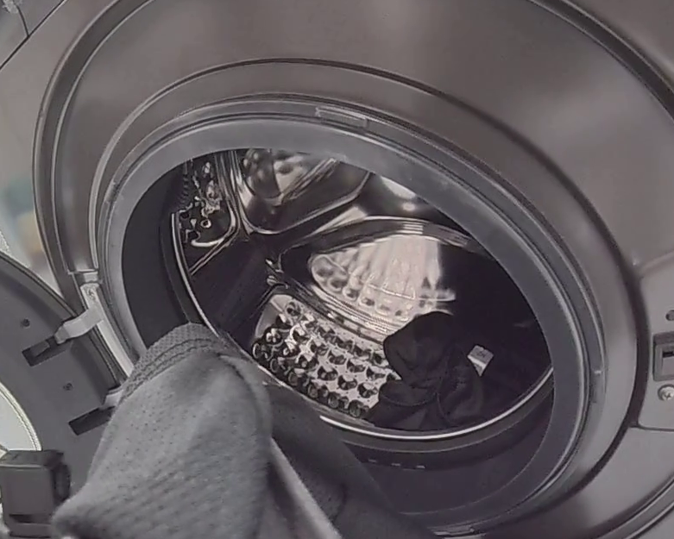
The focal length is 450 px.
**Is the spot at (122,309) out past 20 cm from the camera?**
Yes

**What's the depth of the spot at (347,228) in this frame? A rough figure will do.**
56 cm

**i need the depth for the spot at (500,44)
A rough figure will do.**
14 cm

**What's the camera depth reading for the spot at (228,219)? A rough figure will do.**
61 cm

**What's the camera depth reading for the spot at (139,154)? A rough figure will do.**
23 cm

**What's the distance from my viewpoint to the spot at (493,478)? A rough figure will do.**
29 cm

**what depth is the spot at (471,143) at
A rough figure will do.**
17 cm

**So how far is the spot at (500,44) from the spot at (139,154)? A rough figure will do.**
19 cm

